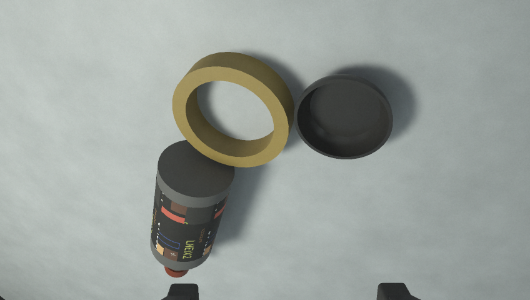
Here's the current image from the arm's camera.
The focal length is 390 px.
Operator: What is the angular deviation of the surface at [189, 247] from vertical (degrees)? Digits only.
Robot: 63
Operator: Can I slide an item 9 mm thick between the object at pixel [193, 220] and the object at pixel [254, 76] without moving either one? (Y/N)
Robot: N
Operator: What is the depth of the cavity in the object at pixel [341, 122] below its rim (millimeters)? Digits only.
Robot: 18
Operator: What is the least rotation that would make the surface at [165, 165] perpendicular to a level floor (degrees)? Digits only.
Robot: 0
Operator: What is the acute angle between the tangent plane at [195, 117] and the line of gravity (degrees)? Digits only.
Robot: 0
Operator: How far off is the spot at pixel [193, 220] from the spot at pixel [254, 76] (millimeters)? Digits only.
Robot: 144
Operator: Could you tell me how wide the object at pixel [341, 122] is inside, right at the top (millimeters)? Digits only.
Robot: 68
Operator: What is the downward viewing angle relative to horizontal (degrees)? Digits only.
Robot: 47
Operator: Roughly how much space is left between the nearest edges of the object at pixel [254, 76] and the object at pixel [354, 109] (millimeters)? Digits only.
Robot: 5
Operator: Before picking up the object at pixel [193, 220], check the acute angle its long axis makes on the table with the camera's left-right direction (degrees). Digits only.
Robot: 75
